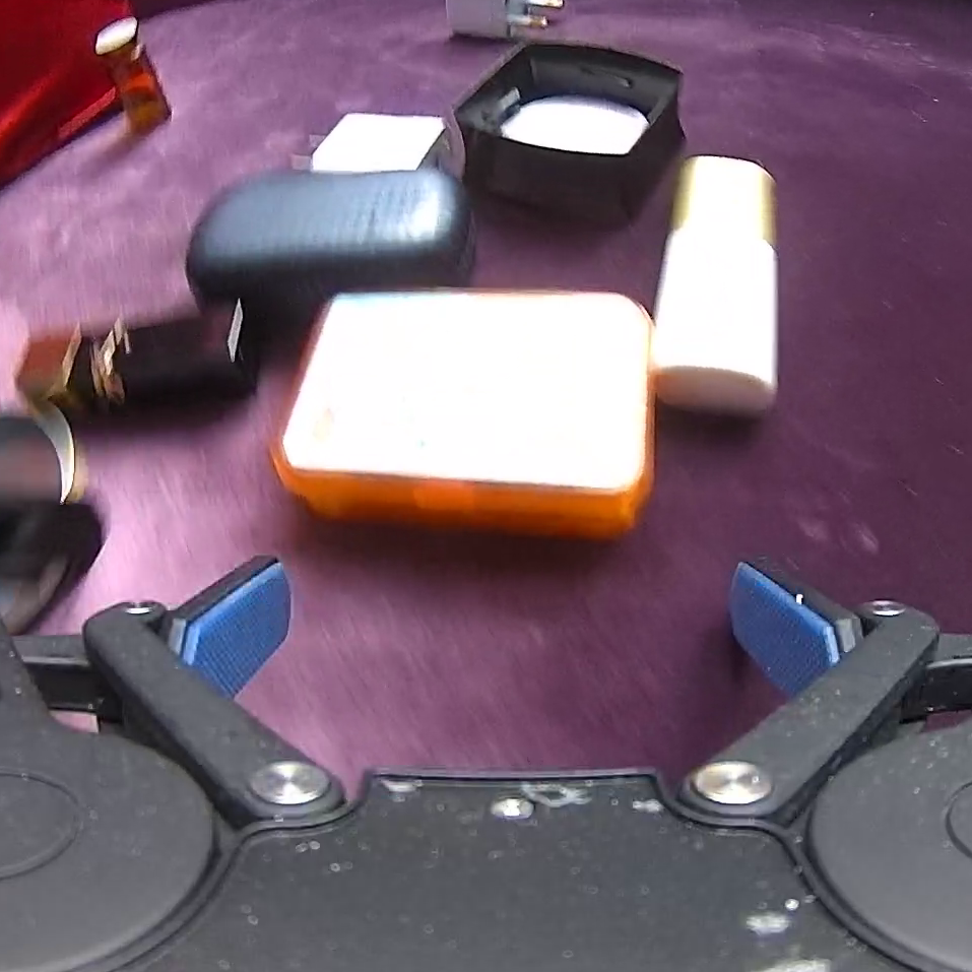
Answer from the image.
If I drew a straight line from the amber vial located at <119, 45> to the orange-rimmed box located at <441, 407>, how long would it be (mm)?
Close to 246 mm.
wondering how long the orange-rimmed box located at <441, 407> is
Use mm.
82 mm.
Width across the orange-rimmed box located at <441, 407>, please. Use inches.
About 2.2 in.
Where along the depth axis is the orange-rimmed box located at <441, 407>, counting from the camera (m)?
It's about 0.168 m away.
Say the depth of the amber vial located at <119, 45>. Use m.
Depth: 0.280 m.
